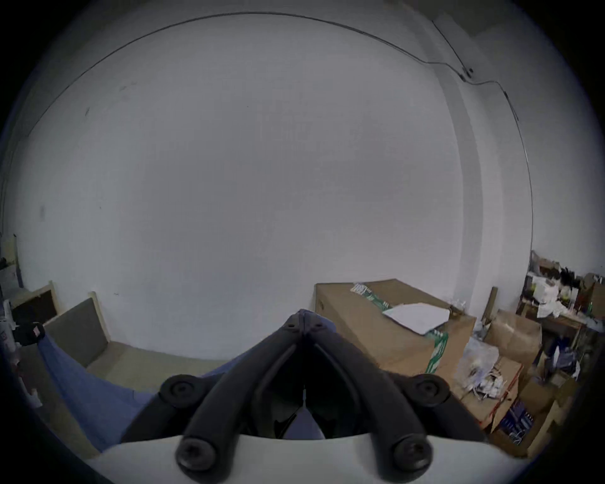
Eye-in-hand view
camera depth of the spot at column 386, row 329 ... 501 mm
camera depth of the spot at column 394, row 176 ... 948 mm
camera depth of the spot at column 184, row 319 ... 798 mm
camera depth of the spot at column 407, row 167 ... 955 mm
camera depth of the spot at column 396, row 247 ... 1015 mm
